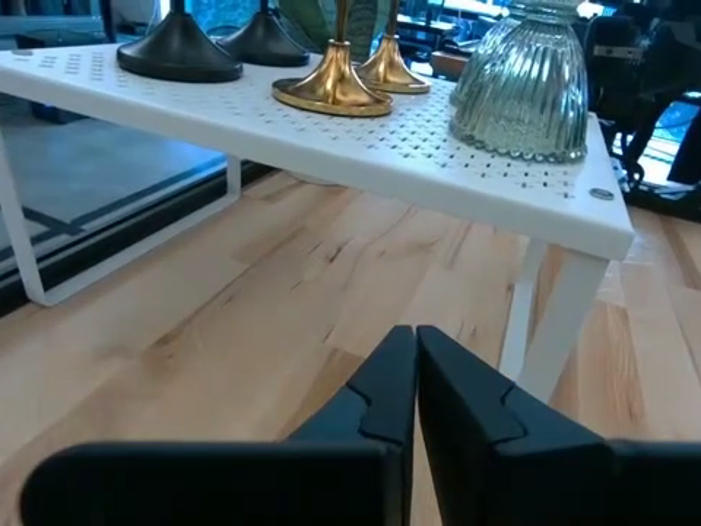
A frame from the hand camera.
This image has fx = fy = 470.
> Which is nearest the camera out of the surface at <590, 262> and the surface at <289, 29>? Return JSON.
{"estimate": "surface at <590, 262>"}
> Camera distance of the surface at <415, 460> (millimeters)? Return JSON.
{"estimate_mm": 258}
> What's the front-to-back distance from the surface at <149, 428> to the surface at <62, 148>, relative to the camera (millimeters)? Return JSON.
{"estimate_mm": 2655}
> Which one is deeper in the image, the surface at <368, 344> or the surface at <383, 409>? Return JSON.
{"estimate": "surface at <368, 344>"}
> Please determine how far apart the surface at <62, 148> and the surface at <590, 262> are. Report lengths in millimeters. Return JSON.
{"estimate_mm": 3360}
